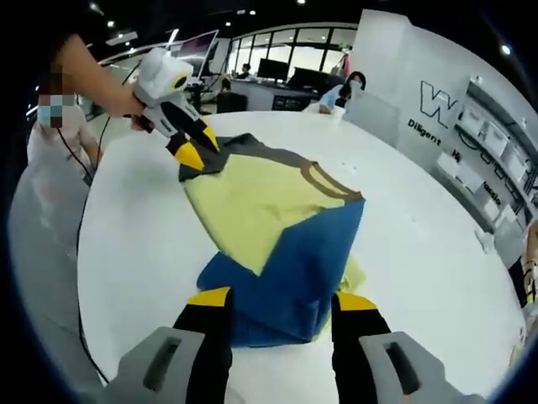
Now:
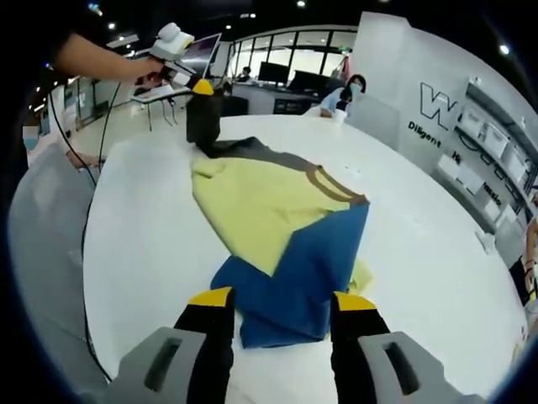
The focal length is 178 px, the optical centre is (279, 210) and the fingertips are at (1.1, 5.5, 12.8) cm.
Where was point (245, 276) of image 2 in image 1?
[232, 275]
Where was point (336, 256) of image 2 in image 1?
[328, 254]
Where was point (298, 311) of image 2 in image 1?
[285, 312]
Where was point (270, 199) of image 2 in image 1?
[262, 195]
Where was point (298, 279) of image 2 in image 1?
[287, 278]
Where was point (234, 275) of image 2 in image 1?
[221, 274]
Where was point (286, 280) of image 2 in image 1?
[274, 279]
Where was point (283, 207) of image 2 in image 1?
[275, 204]
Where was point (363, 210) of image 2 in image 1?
[358, 207]
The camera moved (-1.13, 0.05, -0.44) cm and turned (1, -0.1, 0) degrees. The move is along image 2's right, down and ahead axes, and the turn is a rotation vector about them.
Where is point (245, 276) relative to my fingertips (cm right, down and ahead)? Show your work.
In image 1: (232, 275)
Lens distortion: too large to triangulate
Depth ≈ 16.0 cm
Right of the camera ≈ -3.2 cm
Down from the camera ≈ 6.3 cm
From the fingertips = (right, down, depth) - fingertips = (-3.2, 6.3, 16.0) - (1.1, 5.5, 12.8) = (-4.3, 0.8, 3.2) cm
Would closing now pinch that exact spot? no
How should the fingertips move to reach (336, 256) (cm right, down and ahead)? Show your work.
In image 1: (328, 254)
Lens distortion: small
Without the rotation = (328, 254) rotated by (-1, 0.1, 0) degrees = (329, 257)
Disparity in x = 329 - 336 = -7 px, too small to triangulate
Depth ≈ 19.1 cm
Right of the camera ≈ 6.5 cm
Down from the camera ≈ 5.2 cm
From the fingertips = (right, down, depth) - fingertips = (6.5, 5.2, 19.1) - (1.1, 5.5, 12.8) = (5.4, -0.3, 6.3) cm
Would closing now pinch that exact spot? no
